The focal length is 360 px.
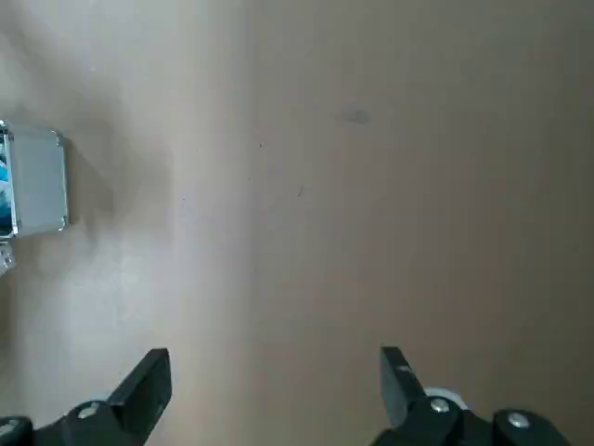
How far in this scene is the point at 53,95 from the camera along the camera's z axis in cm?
58.4

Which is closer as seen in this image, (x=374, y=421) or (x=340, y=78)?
(x=340, y=78)

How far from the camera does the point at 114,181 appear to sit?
1.962ft

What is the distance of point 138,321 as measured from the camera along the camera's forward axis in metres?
0.627

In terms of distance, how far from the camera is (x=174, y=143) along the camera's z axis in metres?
0.587

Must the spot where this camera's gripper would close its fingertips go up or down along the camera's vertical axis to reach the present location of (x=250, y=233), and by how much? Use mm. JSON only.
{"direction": "up", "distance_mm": 39}

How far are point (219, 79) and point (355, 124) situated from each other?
0.748 feet

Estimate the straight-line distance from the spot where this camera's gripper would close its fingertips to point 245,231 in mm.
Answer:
456

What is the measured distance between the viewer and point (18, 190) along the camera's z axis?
492 millimetres

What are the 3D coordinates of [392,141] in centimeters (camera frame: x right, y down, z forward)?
(15.1, -13.3, 57.8)

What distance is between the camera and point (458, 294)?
607mm

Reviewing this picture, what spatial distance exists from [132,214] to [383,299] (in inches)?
17.71

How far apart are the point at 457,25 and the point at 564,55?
174 millimetres

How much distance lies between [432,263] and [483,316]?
13.0 cm

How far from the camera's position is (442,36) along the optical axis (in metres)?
0.556

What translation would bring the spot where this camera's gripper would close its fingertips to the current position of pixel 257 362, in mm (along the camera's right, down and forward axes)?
(-63, 188, 474)

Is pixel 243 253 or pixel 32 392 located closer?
pixel 243 253

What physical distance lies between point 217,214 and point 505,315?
51.7cm

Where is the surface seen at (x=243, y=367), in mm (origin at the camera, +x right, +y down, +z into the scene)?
(-96, 252, 631)

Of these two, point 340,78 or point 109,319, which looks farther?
point 109,319

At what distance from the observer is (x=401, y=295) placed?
610 mm

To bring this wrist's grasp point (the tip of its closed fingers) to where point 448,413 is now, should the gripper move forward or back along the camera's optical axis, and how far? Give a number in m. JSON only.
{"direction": "back", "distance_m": 0.064}

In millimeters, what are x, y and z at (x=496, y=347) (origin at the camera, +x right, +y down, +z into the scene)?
(342, 211, 616)

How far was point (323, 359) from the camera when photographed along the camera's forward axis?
626 millimetres

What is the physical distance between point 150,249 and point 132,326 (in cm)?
14.4
